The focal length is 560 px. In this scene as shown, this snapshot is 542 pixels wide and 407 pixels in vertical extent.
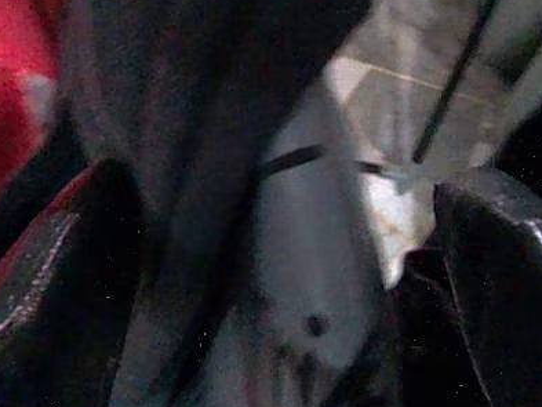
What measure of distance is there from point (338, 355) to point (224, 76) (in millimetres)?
53

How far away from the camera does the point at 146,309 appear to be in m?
0.106

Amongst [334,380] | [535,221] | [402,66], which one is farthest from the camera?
[402,66]

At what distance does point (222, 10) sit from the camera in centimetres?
7.2

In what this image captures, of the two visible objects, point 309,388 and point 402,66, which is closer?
point 309,388

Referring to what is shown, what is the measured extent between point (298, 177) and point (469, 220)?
2.7 cm

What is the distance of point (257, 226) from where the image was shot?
9.2cm

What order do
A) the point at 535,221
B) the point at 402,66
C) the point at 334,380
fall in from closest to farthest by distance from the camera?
the point at 535,221
the point at 334,380
the point at 402,66

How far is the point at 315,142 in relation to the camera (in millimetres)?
85

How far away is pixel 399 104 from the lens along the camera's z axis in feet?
3.485

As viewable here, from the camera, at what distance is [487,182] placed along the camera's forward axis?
88mm

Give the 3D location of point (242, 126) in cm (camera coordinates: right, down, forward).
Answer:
(-0.4, -1.1, 8.2)

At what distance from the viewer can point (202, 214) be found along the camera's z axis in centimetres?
9.1

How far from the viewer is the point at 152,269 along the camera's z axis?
100mm

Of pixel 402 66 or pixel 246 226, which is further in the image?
pixel 402 66

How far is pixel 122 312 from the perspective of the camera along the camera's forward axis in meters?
0.088

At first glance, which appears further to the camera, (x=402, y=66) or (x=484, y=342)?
(x=402, y=66)

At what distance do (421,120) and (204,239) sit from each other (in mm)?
1009

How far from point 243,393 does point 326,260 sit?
0.037 m

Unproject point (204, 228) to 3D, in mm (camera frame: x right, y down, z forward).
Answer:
(-11, 4, 93)

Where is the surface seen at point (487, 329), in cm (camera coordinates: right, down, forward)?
(3.2, 1.8, 8.5)

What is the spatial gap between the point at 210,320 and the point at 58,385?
46 mm

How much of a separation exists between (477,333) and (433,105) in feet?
3.408
